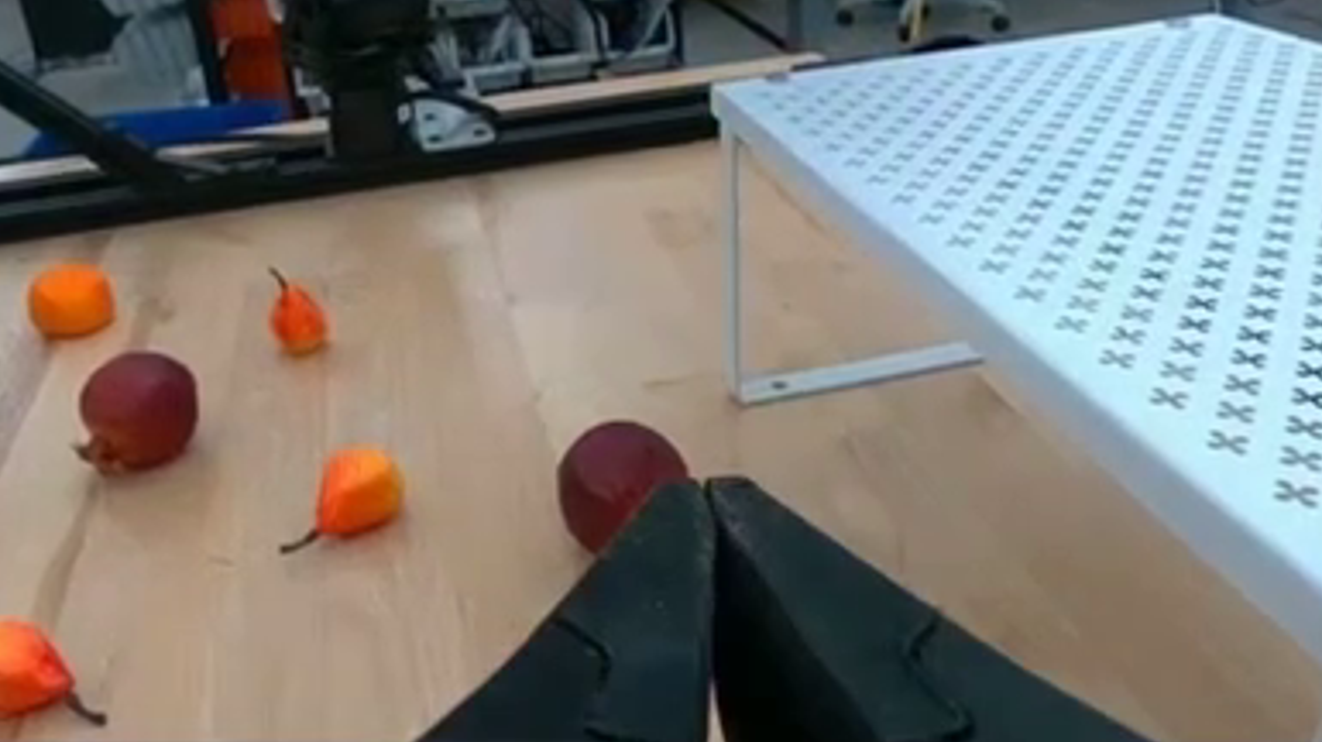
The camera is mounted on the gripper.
### Is the width of the brownish oval fruit at (139, 400) above 0.024 m?
Yes.

### How far into the scene is the small orange fruit at (70, 293), counting from the camera? [metres] Number only.
0.587

### What distance is the brownish oval fruit at (139, 400) from the camera at? [metres] Number only.
0.459

